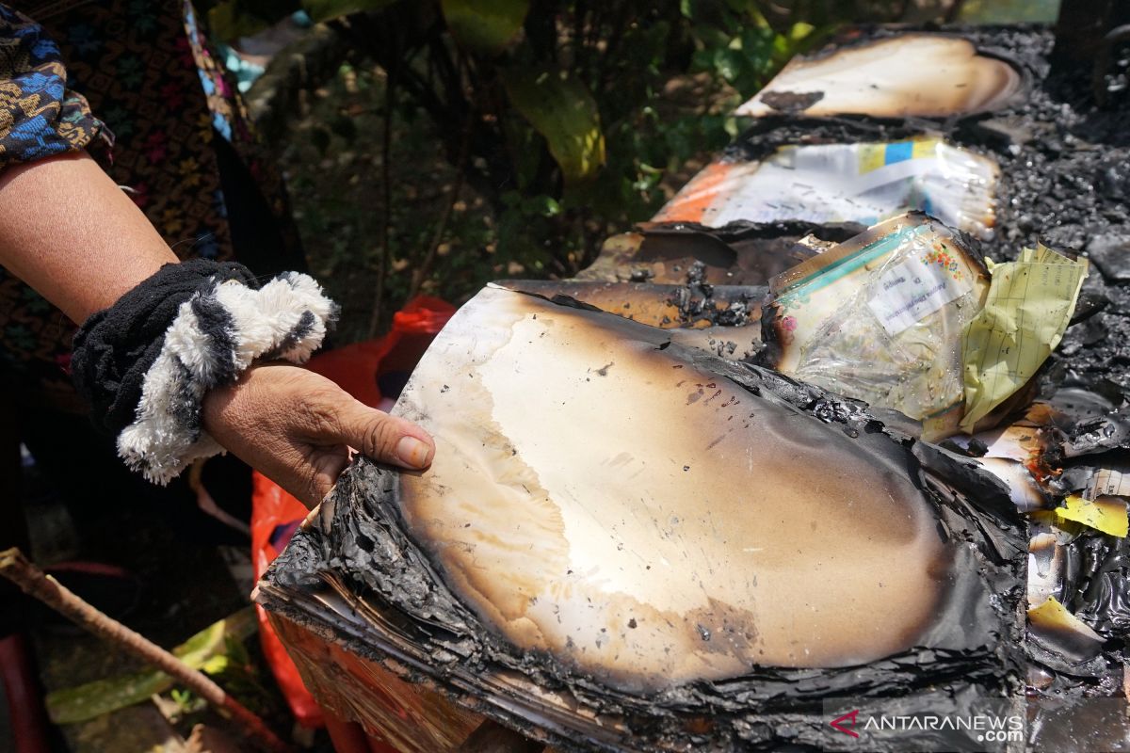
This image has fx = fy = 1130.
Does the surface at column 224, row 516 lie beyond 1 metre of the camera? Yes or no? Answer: No.
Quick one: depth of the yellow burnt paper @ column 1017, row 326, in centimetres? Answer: Estimated at 57.0 centimetres.
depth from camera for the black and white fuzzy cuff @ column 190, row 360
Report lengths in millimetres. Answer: It's about 532 millimetres away.
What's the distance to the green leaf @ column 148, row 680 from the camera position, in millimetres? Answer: About 815 millimetres from the camera.
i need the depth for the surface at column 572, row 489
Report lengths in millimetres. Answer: I'd estimate 506 millimetres.
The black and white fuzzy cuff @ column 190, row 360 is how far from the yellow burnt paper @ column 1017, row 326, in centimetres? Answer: That's roughly 40.7 centimetres.
